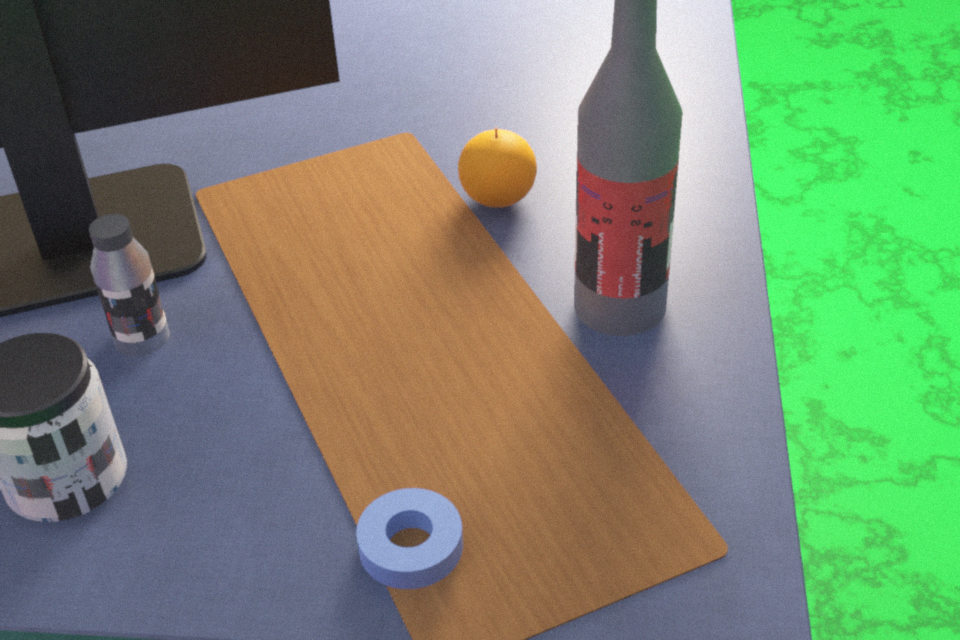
- Which is nearest the camera out of the jar at pixel (55, 430) and the bottle at pixel (127, 287)? Format: JSON
- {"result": "jar"}
- Which is nearest the camera out of point (798, 108) and point (187, 238)? Format: JSON
- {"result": "point (187, 238)"}
- Which is nearest the camera out of point (279, 80) and point (814, 518)? Format: JSON
- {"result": "point (279, 80)"}
- Which is nearest the camera out of point (521, 164) and point (643, 188)? Format: JSON
- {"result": "point (643, 188)"}
- In this picture, how far from the camera is point (393, 20) in centimeters? Format: JSON
- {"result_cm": 140.1}
